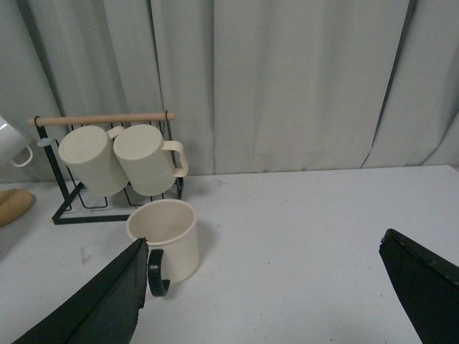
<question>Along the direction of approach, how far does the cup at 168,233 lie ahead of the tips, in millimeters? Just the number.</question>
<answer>268</answer>
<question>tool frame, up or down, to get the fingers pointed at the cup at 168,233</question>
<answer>down</answer>
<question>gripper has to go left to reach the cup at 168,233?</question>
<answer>Yes</answer>
